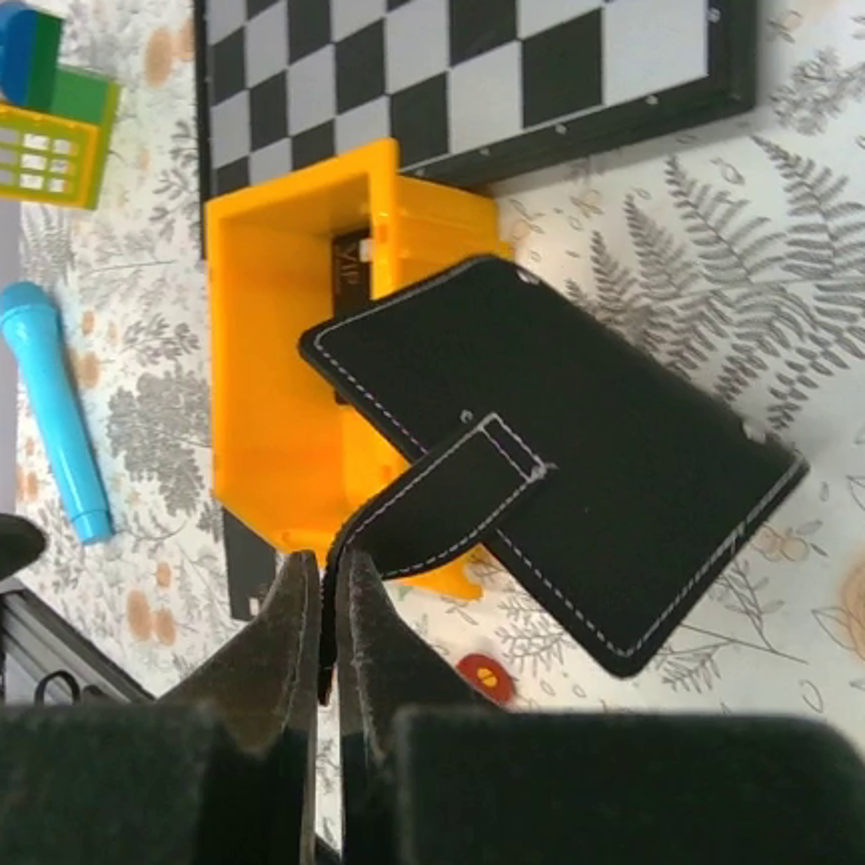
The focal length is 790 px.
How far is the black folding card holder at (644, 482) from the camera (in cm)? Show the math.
Real size ≈ 10.4 cm
Edge pixels: (333, 320), (712, 578)
Size in the image = √((712 - 333)² + (578 - 320)²) = 458 px
Distance = focal length × real size / size in the image = 790 × 10.4 / 458 = 17.9 cm
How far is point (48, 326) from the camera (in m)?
0.663
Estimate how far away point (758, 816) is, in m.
0.031
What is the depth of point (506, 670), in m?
0.355
